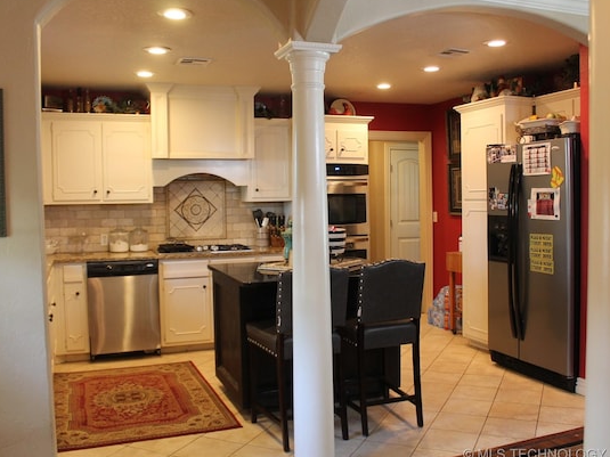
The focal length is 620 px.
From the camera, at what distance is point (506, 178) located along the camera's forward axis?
4697 millimetres

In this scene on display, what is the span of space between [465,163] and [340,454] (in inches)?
123

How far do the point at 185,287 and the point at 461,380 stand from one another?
8.34 feet

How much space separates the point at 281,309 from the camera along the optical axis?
11.0 feet

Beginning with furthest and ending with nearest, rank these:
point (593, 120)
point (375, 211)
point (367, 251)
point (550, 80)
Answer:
point (375, 211), point (367, 251), point (550, 80), point (593, 120)

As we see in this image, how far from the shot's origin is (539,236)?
4.40 meters

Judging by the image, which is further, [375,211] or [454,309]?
[375,211]

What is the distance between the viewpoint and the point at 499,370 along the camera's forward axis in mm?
4860

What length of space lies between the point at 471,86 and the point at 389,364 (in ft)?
10.3

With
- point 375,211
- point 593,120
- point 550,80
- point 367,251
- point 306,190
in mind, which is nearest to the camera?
point 593,120

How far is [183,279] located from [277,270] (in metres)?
1.90

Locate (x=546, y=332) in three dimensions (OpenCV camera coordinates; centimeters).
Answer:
(172, 74, 439)

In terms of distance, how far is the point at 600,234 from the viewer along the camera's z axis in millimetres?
1203

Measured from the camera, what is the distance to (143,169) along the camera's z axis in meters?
5.75

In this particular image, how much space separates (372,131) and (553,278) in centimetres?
306

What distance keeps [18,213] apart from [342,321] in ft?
6.06

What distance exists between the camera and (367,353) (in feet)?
13.3

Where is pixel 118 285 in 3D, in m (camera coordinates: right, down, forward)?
(-1.64, 0.50, 5.41)

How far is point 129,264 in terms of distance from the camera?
5.44 metres

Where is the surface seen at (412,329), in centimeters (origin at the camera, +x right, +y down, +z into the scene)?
(63, 60, 363)

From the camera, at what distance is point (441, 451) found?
11.0ft

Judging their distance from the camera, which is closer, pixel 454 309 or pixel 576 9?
pixel 576 9

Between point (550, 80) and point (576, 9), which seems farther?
point (550, 80)
